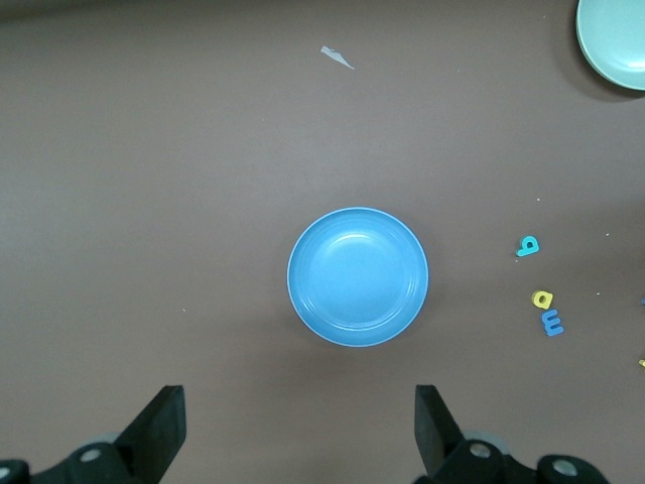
Operator: What depth does the camera see the blue plate at (358,277) at?
a: 1.173 m
b: 0.272 m
c: 0.131 m
d: 0.565 m
Robot: d
Operator: Please report the left/right offset of the blue plate at (358,277) from the gripper.
a: right: 0.057 m
b: left: 0.057 m
Robot: a
